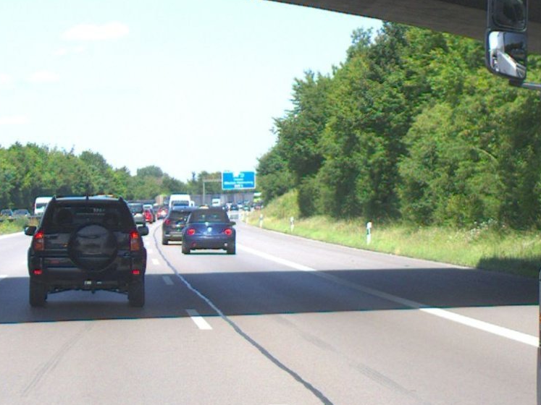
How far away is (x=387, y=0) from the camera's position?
2032 inches

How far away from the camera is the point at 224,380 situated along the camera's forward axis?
21.4 metres

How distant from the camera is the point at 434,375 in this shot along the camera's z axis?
22299mm

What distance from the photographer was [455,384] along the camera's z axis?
21317 millimetres

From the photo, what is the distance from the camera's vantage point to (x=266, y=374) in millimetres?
22045

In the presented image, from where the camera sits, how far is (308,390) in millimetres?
20437
